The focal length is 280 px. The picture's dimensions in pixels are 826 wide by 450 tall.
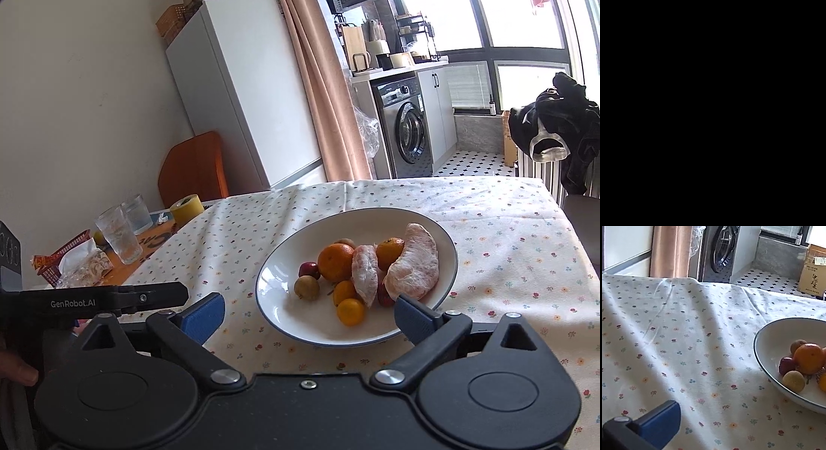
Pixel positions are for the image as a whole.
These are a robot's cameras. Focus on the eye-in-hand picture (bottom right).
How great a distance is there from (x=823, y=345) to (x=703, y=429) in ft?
0.812

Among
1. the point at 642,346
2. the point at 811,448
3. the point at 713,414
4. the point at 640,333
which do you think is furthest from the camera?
the point at 640,333

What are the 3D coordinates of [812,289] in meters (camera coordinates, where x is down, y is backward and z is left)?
(-0.465, -2.503, -0.926)

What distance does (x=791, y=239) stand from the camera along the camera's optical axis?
2773mm

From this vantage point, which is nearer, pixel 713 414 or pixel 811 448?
pixel 811 448

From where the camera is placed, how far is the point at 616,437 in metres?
0.084

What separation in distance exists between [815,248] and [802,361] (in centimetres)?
249.6

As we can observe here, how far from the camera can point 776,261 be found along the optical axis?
286.2 centimetres

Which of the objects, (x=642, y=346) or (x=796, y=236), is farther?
(x=796, y=236)

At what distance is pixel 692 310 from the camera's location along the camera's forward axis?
50.0 centimetres

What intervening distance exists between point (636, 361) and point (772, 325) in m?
0.201

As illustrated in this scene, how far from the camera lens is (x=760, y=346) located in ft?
1.214

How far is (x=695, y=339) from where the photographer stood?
42.3 cm

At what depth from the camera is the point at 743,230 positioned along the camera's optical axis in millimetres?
2316

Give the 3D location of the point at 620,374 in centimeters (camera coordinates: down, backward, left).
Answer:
(4.5, -34.0, 12.0)

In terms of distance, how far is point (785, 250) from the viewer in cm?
276.2

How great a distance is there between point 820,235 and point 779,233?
1.481 feet
